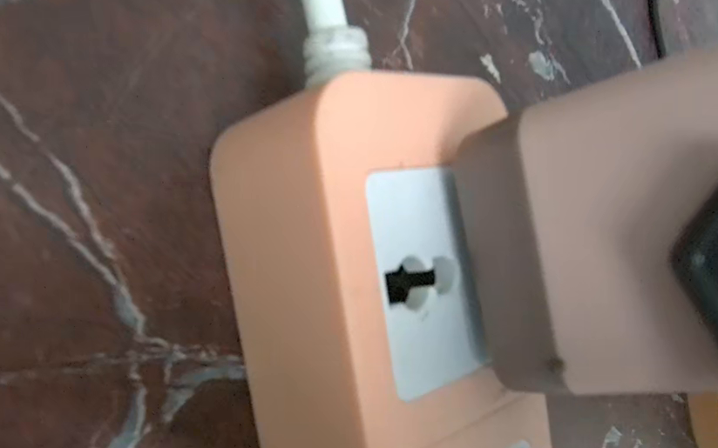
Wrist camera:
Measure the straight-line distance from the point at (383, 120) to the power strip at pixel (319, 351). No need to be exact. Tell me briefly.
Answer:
Roughly 3 cm.
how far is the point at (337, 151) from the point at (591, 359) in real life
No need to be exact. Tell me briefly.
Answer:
5 cm
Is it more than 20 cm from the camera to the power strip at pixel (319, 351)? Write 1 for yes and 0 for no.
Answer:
0
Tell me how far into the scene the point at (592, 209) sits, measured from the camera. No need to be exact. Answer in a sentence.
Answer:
That's 8 cm.
